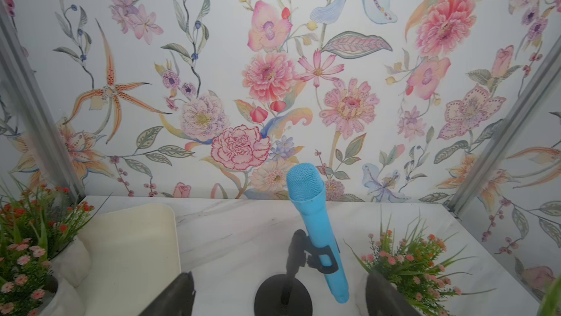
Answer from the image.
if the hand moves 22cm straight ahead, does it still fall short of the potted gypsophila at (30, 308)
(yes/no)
no
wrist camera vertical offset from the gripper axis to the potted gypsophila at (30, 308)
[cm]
down 20.2cm
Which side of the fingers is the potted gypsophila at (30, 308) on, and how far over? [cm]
left 33.2cm
